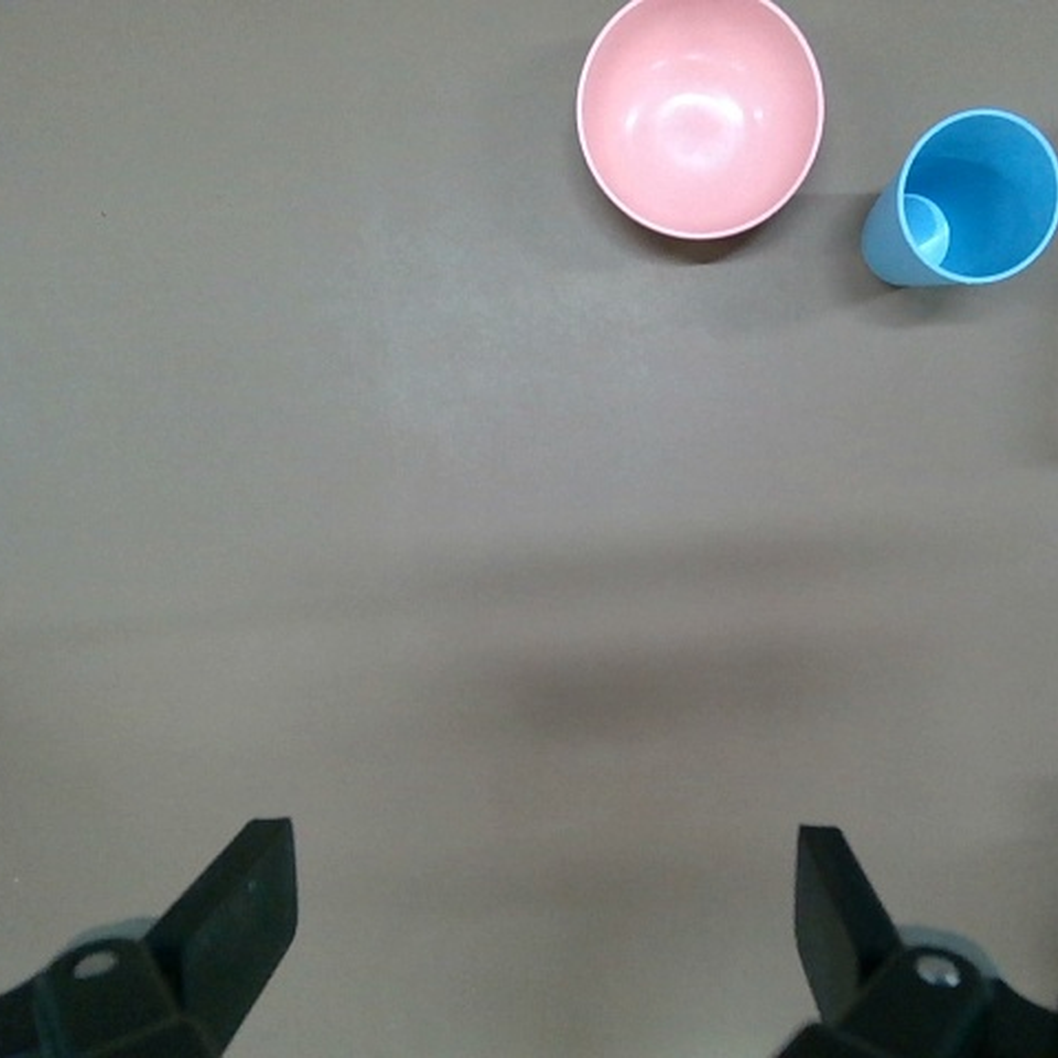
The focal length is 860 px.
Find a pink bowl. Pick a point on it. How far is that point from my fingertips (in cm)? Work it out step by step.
Where the fingertips would meet: pixel (553, 842), depth ≈ 16.4 cm
Pink bowl: pixel (699, 109), depth ≈ 50.5 cm
Ahead = object depth - fingertip depth = 50.5 - 16.4 = 34.1 cm
Right of the fingertips ≈ 6.4 cm
Down from the fingertips ≈ -31.2 cm
Total distance = √(ahead² + right² + down²) = √(34.1² + 6.4² + (-31.2)²) = 46.7 cm
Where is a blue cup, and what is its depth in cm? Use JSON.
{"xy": [968, 210], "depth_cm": 49.8}
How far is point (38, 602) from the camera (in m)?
0.551
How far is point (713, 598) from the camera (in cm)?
55.8
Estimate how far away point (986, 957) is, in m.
0.595
